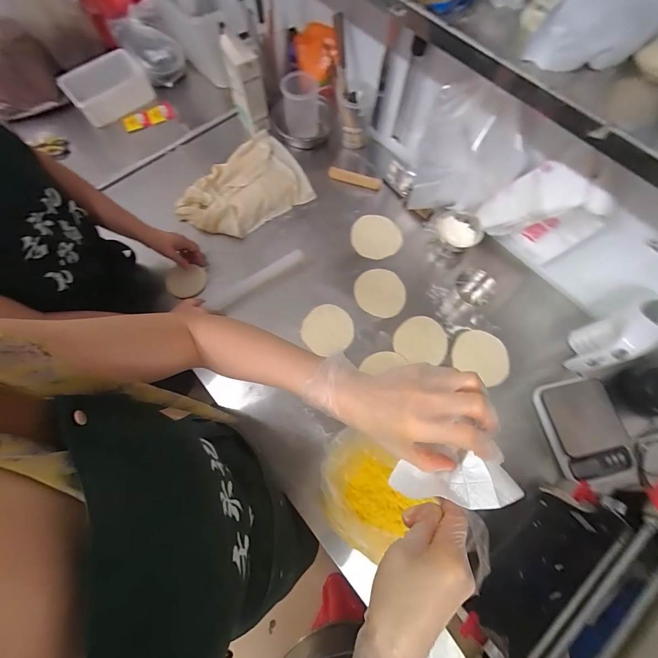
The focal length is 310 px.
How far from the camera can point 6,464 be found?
19.3 cm

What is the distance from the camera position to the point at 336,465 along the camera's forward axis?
22.39 inches

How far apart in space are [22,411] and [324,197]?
0.812m

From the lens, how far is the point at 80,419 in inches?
9.58

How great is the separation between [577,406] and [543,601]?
371mm

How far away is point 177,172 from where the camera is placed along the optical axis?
947 mm

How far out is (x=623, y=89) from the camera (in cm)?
38.2

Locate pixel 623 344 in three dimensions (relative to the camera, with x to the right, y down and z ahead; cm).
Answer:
(54.2, 2.8, 57.7)

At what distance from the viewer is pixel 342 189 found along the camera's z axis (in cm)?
89.0

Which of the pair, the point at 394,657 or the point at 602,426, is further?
the point at 602,426

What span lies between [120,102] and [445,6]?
1084mm

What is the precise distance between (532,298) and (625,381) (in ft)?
0.920

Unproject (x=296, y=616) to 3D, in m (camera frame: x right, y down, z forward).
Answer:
(-0.120, 1.068, 1.165)

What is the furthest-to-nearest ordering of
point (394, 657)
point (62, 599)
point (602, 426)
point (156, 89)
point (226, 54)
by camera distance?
point (156, 89), point (226, 54), point (602, 426), point (394, 657), point (62, 599)

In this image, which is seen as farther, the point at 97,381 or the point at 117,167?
the point at 117,167

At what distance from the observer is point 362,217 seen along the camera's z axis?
855 mm

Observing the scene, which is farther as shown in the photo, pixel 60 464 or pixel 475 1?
pixel 475 1

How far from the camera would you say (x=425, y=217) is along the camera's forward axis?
2.765 ft

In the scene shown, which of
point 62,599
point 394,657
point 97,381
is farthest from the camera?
point 97,381

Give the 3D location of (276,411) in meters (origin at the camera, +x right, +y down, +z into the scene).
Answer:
(-0.115, 0.182, 0.687)

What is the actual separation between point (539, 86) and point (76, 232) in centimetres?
75.4

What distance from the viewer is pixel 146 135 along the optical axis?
993 mm

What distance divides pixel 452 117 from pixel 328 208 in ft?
1.166
